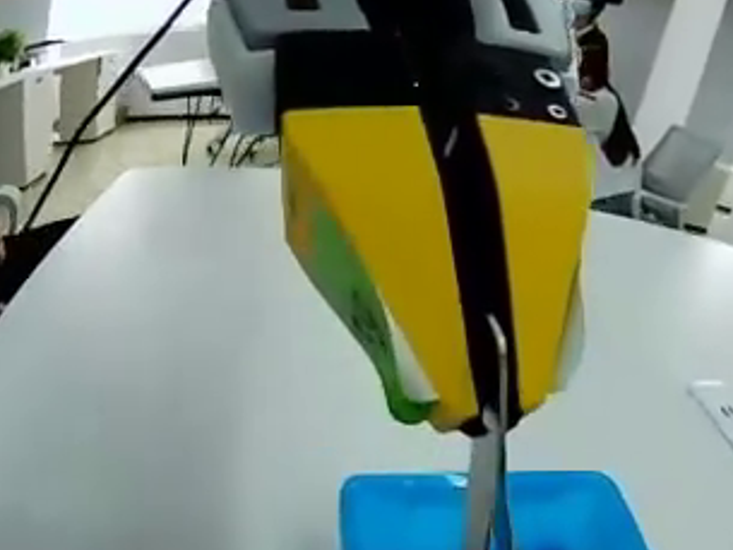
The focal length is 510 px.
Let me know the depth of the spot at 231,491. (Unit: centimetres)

I'd say 23.2 cm.

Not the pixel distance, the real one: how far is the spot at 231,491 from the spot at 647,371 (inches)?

Somewhere around 13.1 in.

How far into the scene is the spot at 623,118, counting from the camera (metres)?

2.021 m.

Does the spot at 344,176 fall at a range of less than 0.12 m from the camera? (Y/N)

Y

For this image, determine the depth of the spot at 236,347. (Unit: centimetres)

It's about 33.6 cm away.

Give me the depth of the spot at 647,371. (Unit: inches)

The depth is 14.5 in.

